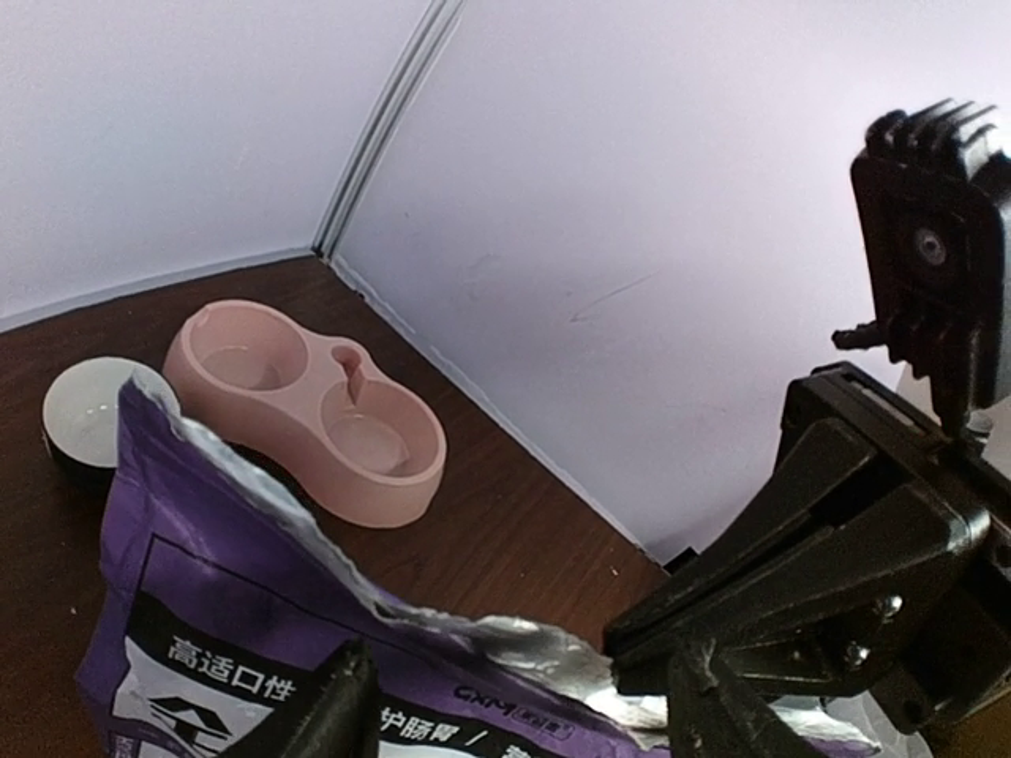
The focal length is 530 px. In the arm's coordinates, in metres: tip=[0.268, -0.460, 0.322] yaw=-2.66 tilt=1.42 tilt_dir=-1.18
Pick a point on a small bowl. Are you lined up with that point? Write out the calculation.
Small bowl: pixel (82, 398)
Going straight down, the gripper lands at: (467, 711)
Error right in the picture ≈ -0.257 m
Error up in the picture ≈ 0.218 m
Picture right, in the arm's axes = (cos(yaw), sin(yaw)) = (cos(-2.66), sin(-2.66)) = (-0.886, -0.463)
Picture up, in the arm's axes = (-sin(yaw), cos(yaw)) = (0.463, -0.886)
Move = error right · picture right + error up · picture up = -0.257 · (-0.886, -0.463) + 0.218 · (0.463, -0.886) = (0.329, -0.074) m
Goal = tip + move = (0.268, -0.460) + (0.329, -0.074) = (0.597, -0.534) m
Distance to move = √(0.329² + (-0.074)²) = 0.337 m
Lined up (within 0.02 m)? 0.337 ≥ 0.02, so no
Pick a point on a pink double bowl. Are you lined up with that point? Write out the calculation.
Pink double bowl: pixel (300, 395)
Going straight down, the gripper lands at: (467, 711)
Error right in the picture ≈ -0.093 m
Error up in the picture ≈ 0.330 m
Picture right, in the arm's axes = (cos(yaw), sin(yaw)) = (cos(-2.66), sin(-2.66)) = (-0.886, -0.463)
Picture up, in the arm's axes = (-sin(yaw), cos(yaw)) = (0.463, -0.886)
Move = error right · picture right + error up · picture up = -0.093 · (-0.886, -0.463) + 0.330 · (0.463, -0.886) = (0.235, -0.249) m
Goal = tip + move = (0.268, -0.460) + (0.235, -0.249) = (0.503, -0.709) m
Distance to move = √(0.235² + (-0.249)²) = 0.342 m
Lined up (within 0.02 m)? 0.342 ≥ 0.02, so no
